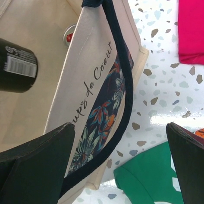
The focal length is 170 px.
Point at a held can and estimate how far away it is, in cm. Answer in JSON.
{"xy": [5, 62], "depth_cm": 16.1}
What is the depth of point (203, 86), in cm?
35.3
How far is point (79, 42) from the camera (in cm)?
17.0
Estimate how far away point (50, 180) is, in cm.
10.0
